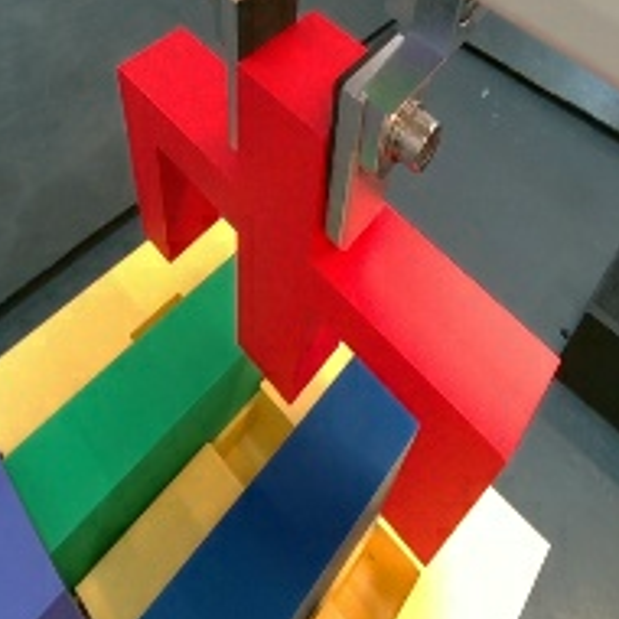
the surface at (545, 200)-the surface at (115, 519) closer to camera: the surface at (115, 519)
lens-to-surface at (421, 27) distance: 0.101 m
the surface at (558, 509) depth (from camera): 0.298 m
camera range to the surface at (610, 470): 0.314 m
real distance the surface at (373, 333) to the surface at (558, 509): 0.215 m
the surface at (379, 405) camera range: 0.222 m
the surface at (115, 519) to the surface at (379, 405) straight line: 0.114 m
